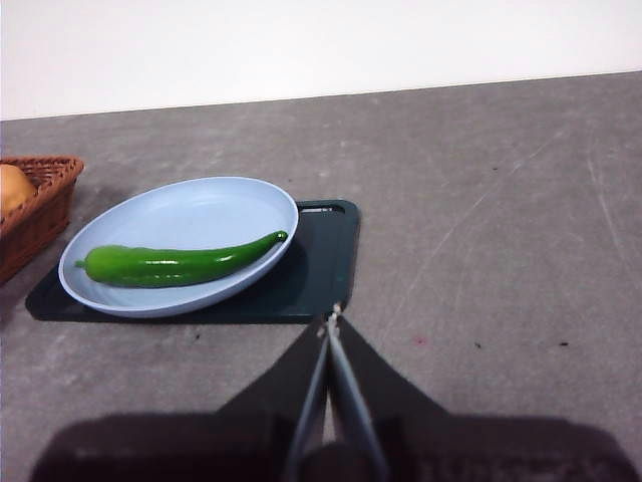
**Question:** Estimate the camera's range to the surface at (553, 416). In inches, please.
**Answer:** ~9.9in

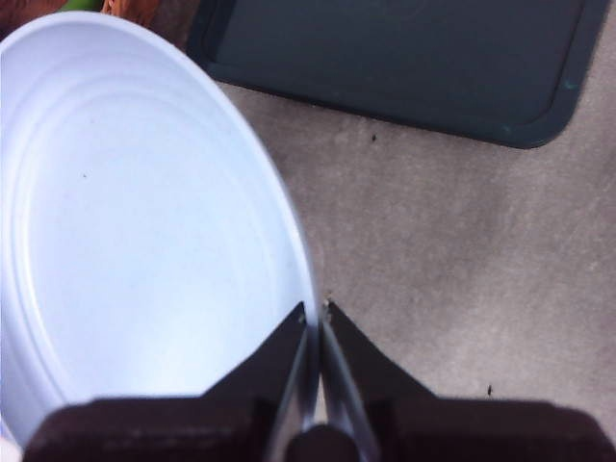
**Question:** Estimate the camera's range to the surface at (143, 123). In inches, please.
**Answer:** ~6.4in

